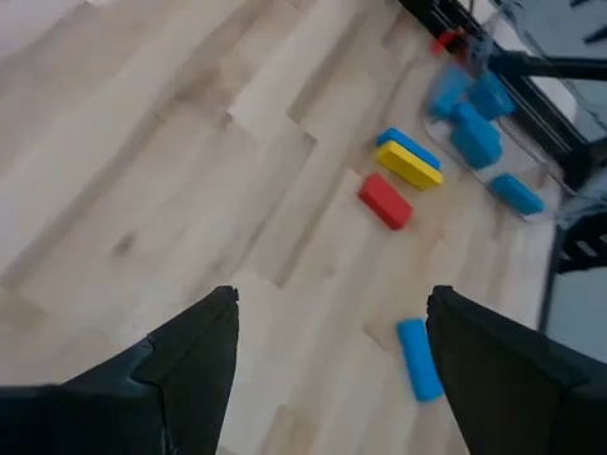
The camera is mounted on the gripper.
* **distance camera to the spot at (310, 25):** 46.2 cm
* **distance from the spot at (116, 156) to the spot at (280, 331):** 19.5 cm
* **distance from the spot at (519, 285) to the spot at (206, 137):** 42.1 cm
